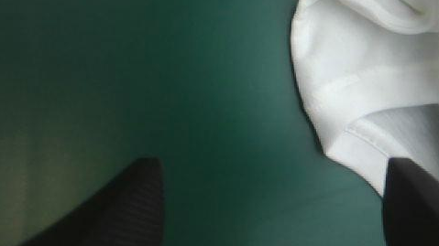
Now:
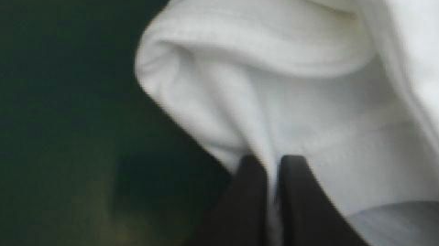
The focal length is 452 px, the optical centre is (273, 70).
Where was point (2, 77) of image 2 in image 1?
[221, 2]
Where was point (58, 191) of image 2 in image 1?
[232, 66]
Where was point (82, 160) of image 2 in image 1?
[250, 55]
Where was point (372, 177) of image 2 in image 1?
[394, 97]
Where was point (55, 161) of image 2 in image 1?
[236, 51]
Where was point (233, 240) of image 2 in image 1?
on the gripper
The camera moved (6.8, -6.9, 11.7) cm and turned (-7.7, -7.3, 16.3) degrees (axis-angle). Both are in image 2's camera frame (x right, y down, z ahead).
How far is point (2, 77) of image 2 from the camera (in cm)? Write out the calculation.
Match in image 1: (221, 2)
Lens distortion: small
With the camera's turn undone = (221, 2) rotated by (7.7, 7.3, -16.3) degrees = (252, -50)
Disparity in x = 252 - 2 = 250 px
Pixels from centre = 252 - 273 = -21 px
Depth = (focal length · move right - pixels from centre · move ahead) / disparity = (452 · 6.8 - (-21) · 11.7) / 250 = (3073.6 - (-245.7)) / 250 = 3319.3 / 250 = 13.3 cm
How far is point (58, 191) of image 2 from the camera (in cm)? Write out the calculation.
Match in image 1: (232, 66)
Lens distortion: small
With the camera's turn undone = (232, 66) rotated by (7.7, 7.3, -16.3) degrees = (281, 9)
Disparity in x = 281 - 58 = 223 px
Pixels from centre = 281 - 273 = 8 px
Depth = (focal length · move right - pixels from centre · move ahead) / disparity = (452 · 6.8 - 8 · 11.7) / 223 = (3073.6 - 93.6) / 223 = 2980 / 223 = 13.4 cm
